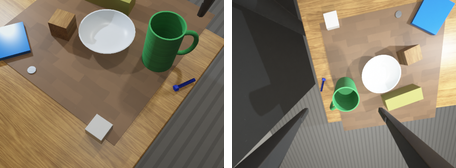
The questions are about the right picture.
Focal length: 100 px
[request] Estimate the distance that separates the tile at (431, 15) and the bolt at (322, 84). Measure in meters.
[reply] 0.405 m
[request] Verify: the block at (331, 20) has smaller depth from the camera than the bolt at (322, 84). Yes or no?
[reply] Yes
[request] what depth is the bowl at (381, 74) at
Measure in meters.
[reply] 0.343 m
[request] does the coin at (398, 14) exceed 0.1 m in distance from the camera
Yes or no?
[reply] Yes
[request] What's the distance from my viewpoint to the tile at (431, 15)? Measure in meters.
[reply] 0.285 m
